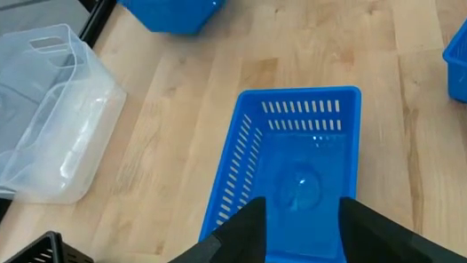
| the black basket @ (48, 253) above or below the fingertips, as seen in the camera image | below |
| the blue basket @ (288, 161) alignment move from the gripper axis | 0.3 centimetres right and 4.2 centimetres down |
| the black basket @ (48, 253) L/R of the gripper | left |
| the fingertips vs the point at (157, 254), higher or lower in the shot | higher |
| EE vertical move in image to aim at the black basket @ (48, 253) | down |
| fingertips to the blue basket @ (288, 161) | 18.2 centimetres |
